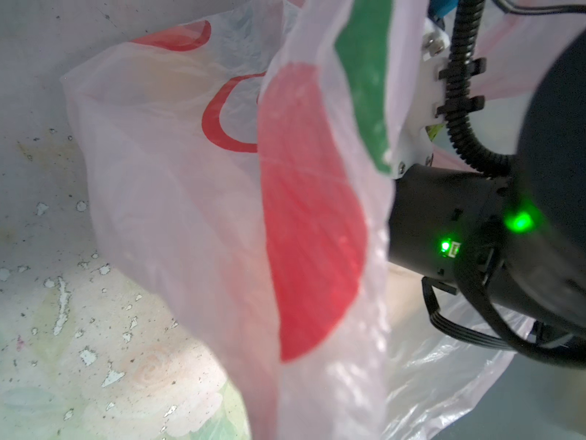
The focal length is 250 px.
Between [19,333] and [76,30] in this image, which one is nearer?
[19,333]

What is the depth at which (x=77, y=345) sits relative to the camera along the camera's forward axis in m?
0.19

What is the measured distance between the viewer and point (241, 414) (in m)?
0.23

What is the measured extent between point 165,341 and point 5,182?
15.9cm

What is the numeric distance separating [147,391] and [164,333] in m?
0.05

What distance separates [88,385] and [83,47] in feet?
0.81

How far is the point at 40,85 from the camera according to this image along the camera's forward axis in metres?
0.20

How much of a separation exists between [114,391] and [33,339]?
7.0 centimetres

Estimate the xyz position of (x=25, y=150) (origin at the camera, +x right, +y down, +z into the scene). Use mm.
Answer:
(-195, -47, 190)

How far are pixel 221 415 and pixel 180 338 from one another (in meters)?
0.08

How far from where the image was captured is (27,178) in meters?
0.19

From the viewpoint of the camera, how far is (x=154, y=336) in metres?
0.21

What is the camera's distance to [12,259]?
18.3cm

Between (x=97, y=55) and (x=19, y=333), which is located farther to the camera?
(x=97, y=55)

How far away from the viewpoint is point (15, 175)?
0.614ft

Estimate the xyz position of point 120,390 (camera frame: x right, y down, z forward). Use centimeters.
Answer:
(-14.5, 13.4, 20.1)

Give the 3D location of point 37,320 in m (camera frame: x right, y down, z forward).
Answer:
(-0.192, 0.070, 0.186)

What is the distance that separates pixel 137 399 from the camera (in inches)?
8.05

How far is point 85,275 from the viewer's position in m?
0.20

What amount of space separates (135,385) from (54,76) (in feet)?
0.78
